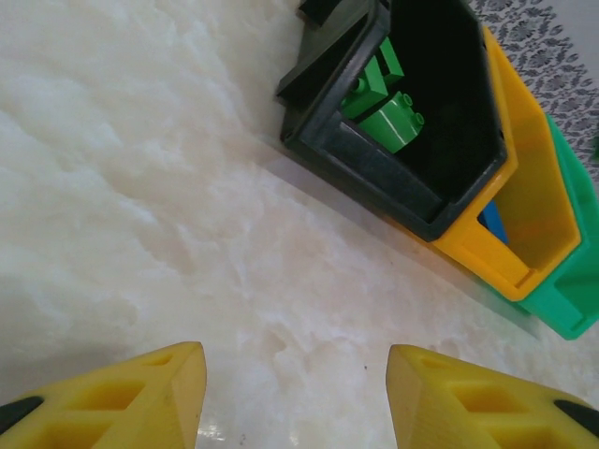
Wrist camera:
the orange-yellow bin seen at [529, 196] is the destination; in depth from the camera, the black bin seen at [370, 168] goes farther
To place the orange-yellow bin seen at [529, 196] at the black bin seen at [370, 168], the robot would have to move it horizontally to the left in the image.
